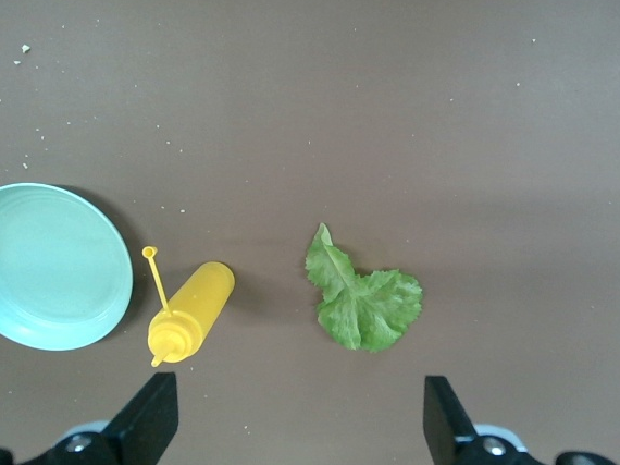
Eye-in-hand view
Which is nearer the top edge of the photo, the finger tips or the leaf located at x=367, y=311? the leaf located at x=367, y=311
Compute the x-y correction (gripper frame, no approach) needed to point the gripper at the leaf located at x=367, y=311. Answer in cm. right: 5.5 cm and down: 7.5 cm
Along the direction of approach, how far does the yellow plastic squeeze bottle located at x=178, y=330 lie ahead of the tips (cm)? ~18.6 cm
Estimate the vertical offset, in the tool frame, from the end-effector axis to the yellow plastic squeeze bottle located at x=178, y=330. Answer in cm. down: 4.5 cm
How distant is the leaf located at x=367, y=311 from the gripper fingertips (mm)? ~344 mm
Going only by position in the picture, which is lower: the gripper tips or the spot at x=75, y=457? the spot at x=75, y=457
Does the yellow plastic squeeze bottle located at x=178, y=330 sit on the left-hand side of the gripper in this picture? yes
